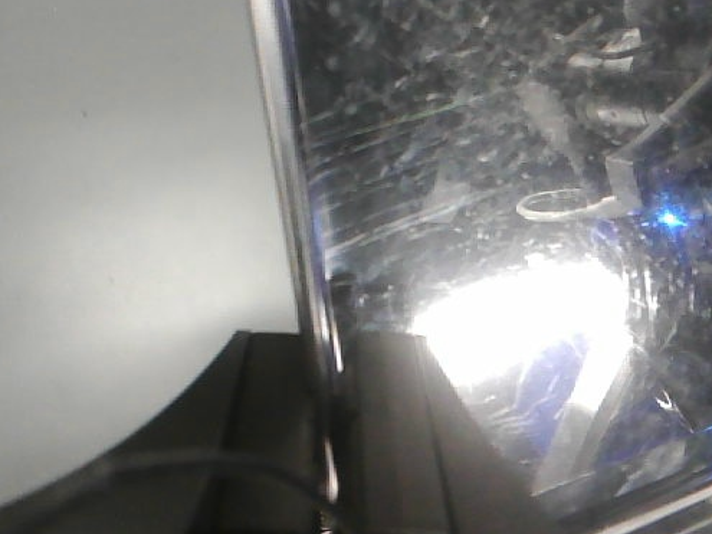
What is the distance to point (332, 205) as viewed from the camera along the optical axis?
0.146 meters

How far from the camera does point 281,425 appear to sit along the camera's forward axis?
0.092 metres

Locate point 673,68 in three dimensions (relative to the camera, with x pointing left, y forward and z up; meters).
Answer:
(-0.074, 0.169, 0.046)

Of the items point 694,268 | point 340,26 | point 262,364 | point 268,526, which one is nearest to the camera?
point 268,526

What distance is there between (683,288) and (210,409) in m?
0.137

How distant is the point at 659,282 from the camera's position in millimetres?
180

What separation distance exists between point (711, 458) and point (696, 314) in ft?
0.133

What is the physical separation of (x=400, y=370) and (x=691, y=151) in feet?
0.370

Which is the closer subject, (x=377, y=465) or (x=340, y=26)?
(x=377, y=465)

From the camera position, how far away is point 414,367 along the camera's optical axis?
4.10 inches

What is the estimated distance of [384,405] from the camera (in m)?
0.094

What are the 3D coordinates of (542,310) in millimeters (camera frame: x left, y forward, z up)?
(-43, 167, -10)

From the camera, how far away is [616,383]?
181 millimetres

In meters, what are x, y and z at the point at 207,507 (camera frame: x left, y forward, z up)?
(0.014, 0.070, -0.023)

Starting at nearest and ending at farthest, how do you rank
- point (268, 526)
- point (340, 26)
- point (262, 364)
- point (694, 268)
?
point (268, 526) → point (262, 364) → point (340, 26) → point (694, 268)

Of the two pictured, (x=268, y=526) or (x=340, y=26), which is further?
(x=340, y=26)

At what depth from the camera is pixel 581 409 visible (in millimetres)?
179

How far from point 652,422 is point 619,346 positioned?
0.080 ft

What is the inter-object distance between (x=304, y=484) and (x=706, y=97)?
0.482 ft

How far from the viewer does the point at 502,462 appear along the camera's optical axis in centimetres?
8.6

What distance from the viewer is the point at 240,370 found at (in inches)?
3.96

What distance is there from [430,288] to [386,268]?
11 mm

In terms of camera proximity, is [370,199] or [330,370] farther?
[370,199]
